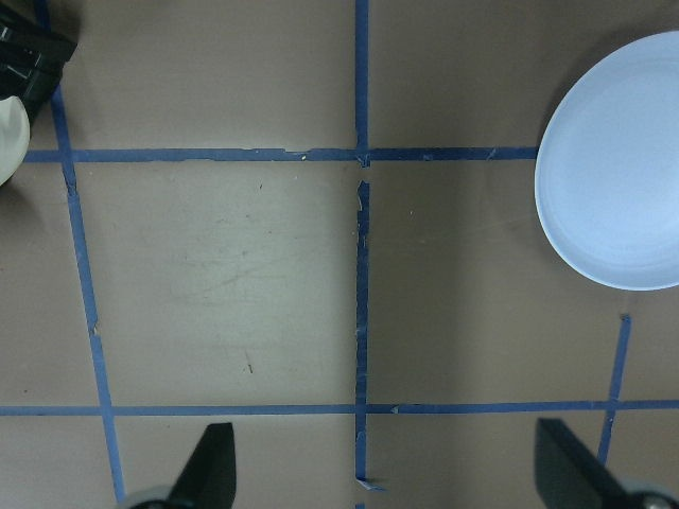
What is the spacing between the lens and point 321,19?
0.372m

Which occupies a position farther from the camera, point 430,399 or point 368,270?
point 430,399

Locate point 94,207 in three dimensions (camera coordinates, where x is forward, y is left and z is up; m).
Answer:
(0.412, 0.207, 0.041)

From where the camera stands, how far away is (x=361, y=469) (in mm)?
493

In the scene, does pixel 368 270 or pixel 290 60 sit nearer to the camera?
pixel 290 60

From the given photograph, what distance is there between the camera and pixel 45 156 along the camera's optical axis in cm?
39.9

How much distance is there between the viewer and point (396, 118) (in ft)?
1.294

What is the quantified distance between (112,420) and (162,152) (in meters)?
0.265

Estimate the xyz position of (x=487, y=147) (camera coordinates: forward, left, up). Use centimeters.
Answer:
(40.2, -11.9, 8.9)

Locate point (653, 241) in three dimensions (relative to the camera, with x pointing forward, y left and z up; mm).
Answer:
(421, -266, 13)

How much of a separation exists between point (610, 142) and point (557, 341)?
18.1cm

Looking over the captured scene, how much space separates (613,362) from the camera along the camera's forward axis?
1.514 feet

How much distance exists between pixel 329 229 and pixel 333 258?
0.026m

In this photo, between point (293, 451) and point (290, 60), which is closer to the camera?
point (290, 60)

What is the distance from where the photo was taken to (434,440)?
484mm

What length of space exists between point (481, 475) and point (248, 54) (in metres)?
0.449

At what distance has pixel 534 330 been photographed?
1.479 feet

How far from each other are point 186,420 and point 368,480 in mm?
192

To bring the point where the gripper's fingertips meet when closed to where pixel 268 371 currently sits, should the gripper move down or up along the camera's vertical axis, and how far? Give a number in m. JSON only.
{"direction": "down", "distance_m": 0.050}

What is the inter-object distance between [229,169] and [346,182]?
97 millimetres

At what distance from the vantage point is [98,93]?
0.385m

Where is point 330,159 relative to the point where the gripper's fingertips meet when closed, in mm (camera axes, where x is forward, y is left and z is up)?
(243, 22, 137)

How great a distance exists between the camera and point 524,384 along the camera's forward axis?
1.532 feet

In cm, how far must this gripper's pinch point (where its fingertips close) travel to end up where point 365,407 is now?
32.5

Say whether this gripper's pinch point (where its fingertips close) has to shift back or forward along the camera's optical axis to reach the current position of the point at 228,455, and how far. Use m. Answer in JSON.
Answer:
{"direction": "back", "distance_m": 0.020}

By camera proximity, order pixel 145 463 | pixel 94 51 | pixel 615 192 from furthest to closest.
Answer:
pixel 145 463
pixel 615 192
pixel 94 51

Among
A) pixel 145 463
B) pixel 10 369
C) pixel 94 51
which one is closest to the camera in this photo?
pixel 94 51
